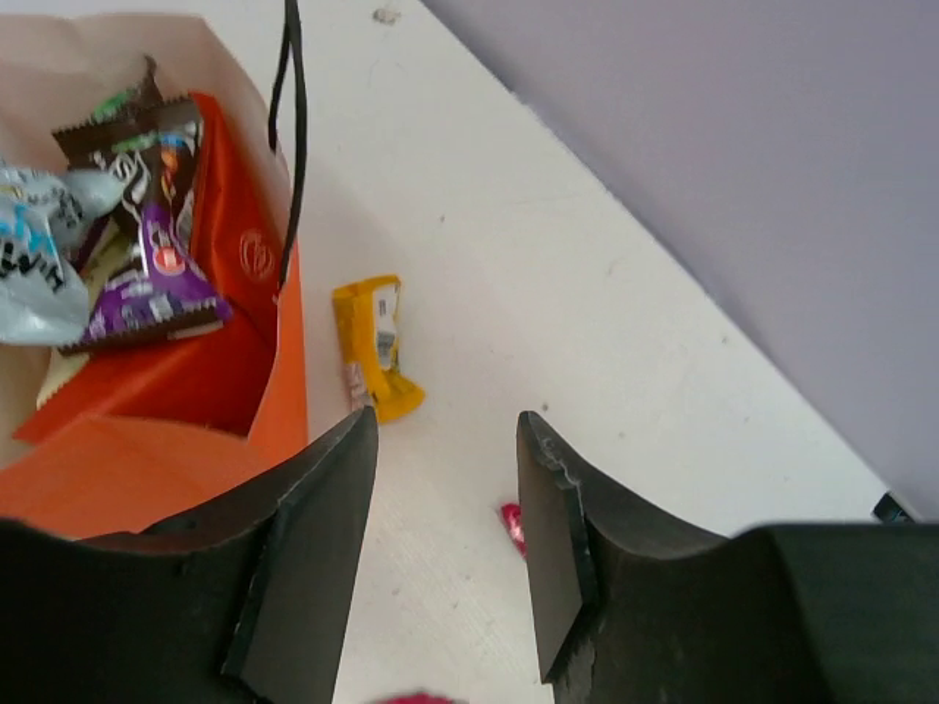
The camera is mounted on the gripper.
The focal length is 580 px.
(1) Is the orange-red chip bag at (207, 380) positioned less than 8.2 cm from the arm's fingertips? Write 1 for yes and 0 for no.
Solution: 0
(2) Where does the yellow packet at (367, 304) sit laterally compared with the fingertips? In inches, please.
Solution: 3 in left
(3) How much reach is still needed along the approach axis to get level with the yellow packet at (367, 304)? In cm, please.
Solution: around 26 cm
